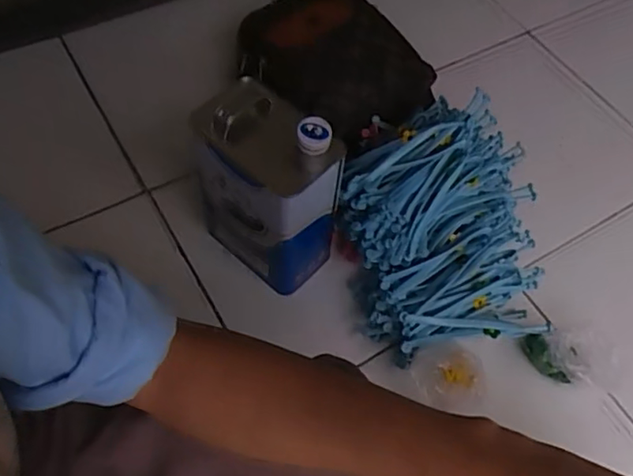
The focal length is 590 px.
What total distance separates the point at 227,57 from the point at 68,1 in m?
0.27

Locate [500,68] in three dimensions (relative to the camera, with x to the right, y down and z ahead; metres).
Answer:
(0.338, -0.310, 1.074)

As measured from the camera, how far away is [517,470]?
27.7 cm

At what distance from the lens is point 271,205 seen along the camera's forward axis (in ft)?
2.11

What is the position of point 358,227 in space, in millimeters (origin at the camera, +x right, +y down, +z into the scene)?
(54, -14, 754)

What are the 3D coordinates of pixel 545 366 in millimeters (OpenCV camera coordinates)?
(296, 166, 758)

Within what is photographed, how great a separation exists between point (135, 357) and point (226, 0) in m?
0.93

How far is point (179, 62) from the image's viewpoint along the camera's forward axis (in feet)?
3.43

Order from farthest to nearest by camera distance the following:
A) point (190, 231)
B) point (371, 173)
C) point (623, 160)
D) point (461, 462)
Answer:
point (623, 160)
point (190, 231)
point (371, 173)
point (461, 462)

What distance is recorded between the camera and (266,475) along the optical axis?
0.35m

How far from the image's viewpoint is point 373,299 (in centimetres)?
77.1

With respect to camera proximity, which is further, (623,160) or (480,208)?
(623,160)

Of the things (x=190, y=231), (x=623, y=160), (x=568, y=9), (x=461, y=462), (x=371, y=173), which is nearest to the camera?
(x=461, y=462)

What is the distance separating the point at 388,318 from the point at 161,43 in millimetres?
654

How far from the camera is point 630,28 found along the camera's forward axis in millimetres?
1260

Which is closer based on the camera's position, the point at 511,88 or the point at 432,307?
the point at 432,307

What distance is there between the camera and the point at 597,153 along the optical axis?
1.01 metres

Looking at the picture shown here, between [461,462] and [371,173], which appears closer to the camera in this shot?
[461,462]

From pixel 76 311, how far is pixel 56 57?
2.777 ft

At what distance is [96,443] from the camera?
40.3 centimetres

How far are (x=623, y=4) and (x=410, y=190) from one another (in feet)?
2.59

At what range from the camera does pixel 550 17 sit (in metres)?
1.10

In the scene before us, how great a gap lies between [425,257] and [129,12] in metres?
0.68
